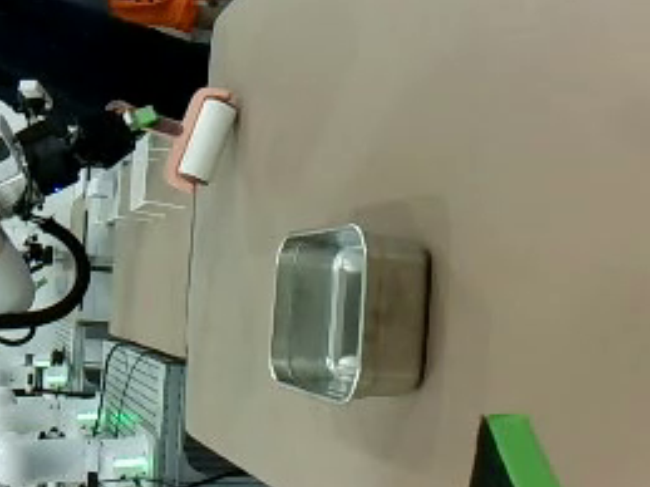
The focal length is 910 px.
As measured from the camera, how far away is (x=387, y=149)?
0.730 m

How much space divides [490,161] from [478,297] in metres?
0.088

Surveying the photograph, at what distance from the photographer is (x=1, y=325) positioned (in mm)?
1065

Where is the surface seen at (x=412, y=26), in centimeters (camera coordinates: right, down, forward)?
(7.0, -16.9, 69.8)

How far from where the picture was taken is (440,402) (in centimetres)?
61.8

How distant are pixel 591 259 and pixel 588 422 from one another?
88 millimetres

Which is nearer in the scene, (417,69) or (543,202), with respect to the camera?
(543,202)

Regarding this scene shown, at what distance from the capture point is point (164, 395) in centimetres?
214.2

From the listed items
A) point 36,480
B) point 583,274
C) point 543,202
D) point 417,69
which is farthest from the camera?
point 36,480

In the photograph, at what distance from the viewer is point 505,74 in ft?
1.885

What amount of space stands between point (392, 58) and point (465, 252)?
20.2 cm

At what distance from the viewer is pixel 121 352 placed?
267.5 centimetres

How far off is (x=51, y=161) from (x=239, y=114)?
0.242 metres

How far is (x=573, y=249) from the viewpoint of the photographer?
1.636 feet

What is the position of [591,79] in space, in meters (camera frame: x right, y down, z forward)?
(0.150, -0.090, 0.492)

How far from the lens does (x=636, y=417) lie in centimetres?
43.7

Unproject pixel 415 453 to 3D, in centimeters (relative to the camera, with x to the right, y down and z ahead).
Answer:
(6.6, 14.9, 64.1)

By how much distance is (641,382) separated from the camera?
43.7 cm

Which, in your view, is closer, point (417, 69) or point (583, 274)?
point (583, 274)

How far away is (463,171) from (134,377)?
200.7 cm

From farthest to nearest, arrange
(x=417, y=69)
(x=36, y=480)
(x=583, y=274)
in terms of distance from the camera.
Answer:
1. (x=36, y=480)
2. (x=417, y=69)
3. (x=583, y=274)

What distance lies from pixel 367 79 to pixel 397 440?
0.307 m
